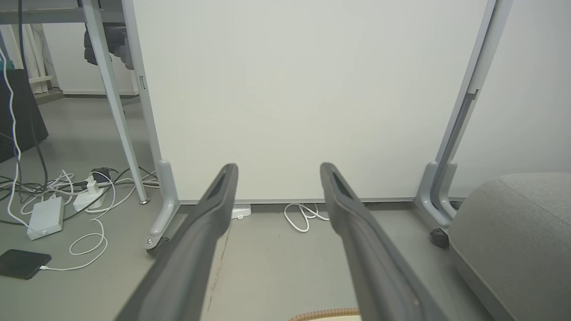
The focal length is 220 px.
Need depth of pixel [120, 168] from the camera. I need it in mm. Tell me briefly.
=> Close to 1172 mm.
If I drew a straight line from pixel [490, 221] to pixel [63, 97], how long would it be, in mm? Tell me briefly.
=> The distance is about 4214 mm.
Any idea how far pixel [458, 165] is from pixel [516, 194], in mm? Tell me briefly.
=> Close to 380 mm.
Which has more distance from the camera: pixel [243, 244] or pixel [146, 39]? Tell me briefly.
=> Pixel [243, 244] is farther.
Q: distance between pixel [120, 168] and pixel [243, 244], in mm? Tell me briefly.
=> Roughly 914 mm in a straight line.
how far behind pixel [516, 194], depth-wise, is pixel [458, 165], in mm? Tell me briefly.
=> By about 350 mm.
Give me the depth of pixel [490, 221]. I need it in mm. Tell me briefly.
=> 490 mm, roughly.
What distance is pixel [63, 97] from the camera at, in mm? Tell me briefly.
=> Roughly 2751 mm.
